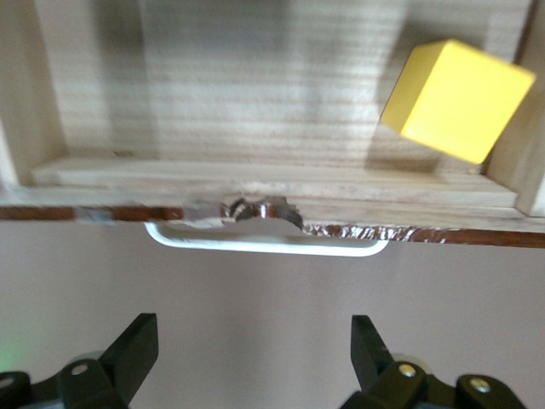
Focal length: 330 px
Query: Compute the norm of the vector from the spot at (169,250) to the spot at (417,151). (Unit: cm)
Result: Around 29.8 centimeters.
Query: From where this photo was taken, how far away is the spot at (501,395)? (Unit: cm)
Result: Around 9.2 centimeters.
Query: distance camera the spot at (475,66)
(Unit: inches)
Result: Around 6.4 inches.
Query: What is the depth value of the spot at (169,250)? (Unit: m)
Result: Around 0.399 meters.
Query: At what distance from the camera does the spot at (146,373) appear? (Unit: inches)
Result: Around 5.5 inches.
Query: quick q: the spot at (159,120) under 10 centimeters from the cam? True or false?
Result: False.
